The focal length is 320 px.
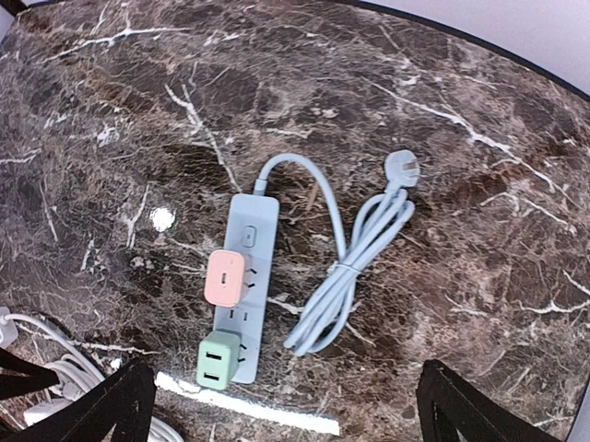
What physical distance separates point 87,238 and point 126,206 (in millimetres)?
65

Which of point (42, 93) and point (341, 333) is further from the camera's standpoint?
point (42, 93)

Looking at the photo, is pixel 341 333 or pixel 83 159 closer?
pixel 341 333

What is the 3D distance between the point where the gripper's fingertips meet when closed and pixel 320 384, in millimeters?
224

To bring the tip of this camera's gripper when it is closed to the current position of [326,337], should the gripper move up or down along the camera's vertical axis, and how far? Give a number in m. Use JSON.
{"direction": "down", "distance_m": 0.056}

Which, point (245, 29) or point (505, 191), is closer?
point (505, 191)

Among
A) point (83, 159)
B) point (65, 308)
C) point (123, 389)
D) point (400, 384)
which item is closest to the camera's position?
point (123, 389)

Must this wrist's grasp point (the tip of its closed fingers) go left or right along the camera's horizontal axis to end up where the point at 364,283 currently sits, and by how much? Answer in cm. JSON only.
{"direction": "right", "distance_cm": 7.5}

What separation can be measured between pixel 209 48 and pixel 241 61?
0.05 m

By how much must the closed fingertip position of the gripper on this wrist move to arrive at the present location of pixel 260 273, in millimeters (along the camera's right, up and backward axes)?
(-23, 6, -180)

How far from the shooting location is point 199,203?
0.31 meters

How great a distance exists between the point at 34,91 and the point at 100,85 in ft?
0.46

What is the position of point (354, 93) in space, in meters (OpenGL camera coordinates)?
(0.074, 0.140, -0.321)

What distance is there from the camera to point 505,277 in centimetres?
29.0

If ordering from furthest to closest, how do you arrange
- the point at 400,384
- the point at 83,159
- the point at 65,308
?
1. the point at 83,159
2. the point at 65,308
3. the point at 400,384

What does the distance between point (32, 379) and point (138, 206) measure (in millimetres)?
206

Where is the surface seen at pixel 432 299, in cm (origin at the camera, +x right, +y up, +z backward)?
(14.8, -7.9, -29.1)

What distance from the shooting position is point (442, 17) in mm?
334

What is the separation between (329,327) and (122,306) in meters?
0.22

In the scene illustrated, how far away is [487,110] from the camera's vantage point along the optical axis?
12.34 inches

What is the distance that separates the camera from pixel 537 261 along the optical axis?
28.9 cm

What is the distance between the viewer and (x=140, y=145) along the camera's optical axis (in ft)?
1.06

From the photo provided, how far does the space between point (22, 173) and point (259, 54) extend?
0.36 metres

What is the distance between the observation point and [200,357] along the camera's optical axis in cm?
22.4

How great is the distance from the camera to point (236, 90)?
32.6cm

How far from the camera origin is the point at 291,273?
0.30m

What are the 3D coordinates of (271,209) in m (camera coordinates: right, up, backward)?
(-0.013, 0.011, -0.281)
